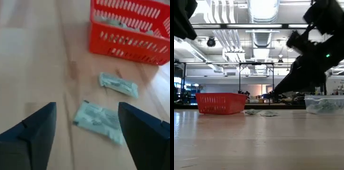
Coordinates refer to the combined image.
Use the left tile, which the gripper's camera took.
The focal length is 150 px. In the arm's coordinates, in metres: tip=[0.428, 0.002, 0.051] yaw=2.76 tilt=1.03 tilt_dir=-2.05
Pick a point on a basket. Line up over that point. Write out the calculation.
Basket: pixel (139, 32)
Going straight down, the gripper lands at: (77, 138)
Gap right in the picture ~ 0.071 m
Gap up in the picture ~ 0.117 m
Picture right, in the arm's axes = (cos(yaw), sin(yaw)) = (cos(2.76), sin(2.76)) = (-0.928, 0.372)
Picture up, in the arm's axes = (-sin(yaw), cos(yaw)) = (-0.372, -0.928)
Move = gap right * picture right + gap up * picture up = 0.071 * (-0.928, 0.372) + 0.117 * (-0.372, -0.928) = (-0.109, -0.082) m
Goal = tip + move = (0.428, 0.002) + (-0.109, -0.082) = (0.319, -0.080) m
Distance to move = sqrt((-0.109)**2 + (-0.082)**2) = 0.136 m
Lined up before the move (within 0.02 m)? 0.136 >= 0.02, so no
